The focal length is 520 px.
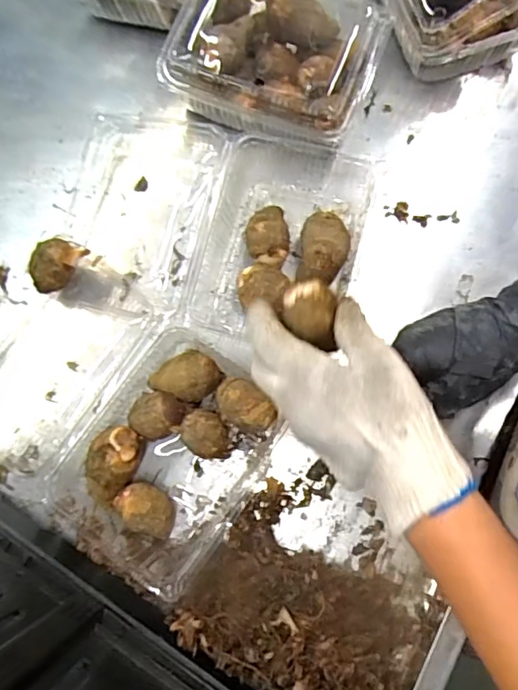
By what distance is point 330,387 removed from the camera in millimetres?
290

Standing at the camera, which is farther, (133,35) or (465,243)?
(133,35)

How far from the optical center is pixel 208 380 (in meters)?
0.408

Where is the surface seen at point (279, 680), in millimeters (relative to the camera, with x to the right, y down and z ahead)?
(15, 238, 369)

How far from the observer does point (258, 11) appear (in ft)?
1.541

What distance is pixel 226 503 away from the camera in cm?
42.8

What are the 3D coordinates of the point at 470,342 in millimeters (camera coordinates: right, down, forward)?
(137, -2, 334)

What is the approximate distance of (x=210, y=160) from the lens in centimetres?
44.7

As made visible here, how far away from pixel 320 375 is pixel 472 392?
0.108 m

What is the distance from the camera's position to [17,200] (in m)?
0.485

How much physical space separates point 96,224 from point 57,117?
122 mm

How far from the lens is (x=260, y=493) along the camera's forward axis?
432mm

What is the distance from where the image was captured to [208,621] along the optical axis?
384mm

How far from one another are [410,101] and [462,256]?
162 mm

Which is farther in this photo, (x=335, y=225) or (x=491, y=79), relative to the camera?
(x=491, y=79)

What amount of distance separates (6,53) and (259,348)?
42.5cm

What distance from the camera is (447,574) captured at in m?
0.272

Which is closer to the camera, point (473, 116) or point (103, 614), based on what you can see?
point (103, 614)

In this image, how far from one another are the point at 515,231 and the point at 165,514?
389 millimetres

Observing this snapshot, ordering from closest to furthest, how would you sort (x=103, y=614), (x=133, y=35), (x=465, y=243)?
(x=103, y=614) < (x=465, y=243) < (x=133, y=35)

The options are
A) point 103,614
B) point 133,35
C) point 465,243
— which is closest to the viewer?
point 103,614

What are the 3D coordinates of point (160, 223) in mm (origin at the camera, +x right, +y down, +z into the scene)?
(-90, -111, 473)

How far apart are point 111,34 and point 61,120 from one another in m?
0.104
